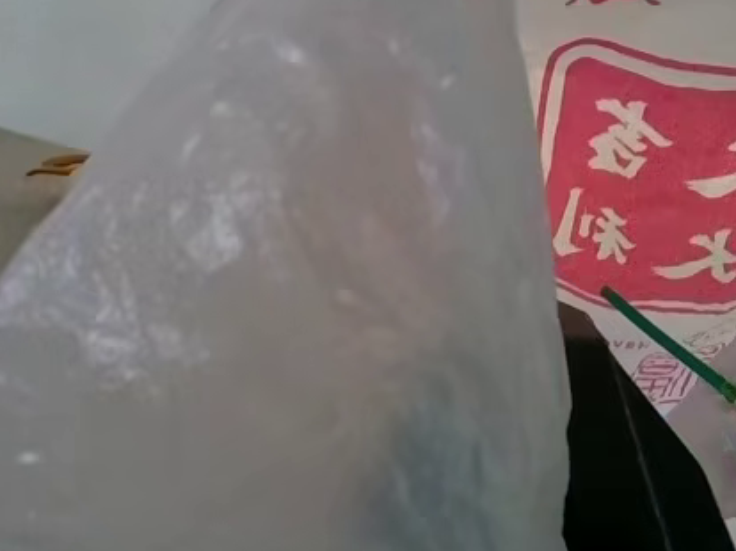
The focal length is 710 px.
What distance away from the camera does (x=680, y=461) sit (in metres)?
0.065

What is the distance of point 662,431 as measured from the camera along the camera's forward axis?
0.221 feet

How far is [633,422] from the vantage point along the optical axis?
2.64 inches

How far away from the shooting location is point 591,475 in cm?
6.6

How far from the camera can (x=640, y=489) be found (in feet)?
0.203

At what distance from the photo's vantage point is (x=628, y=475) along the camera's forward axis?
64mm
